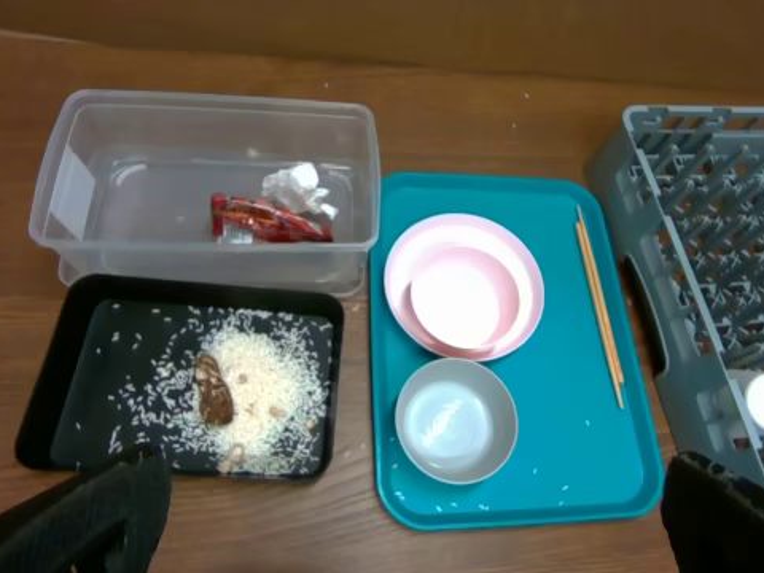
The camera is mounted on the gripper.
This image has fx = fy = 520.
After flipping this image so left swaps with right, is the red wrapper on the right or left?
right
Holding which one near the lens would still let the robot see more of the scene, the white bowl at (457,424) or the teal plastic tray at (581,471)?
the white bowl
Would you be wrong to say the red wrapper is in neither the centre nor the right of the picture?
no
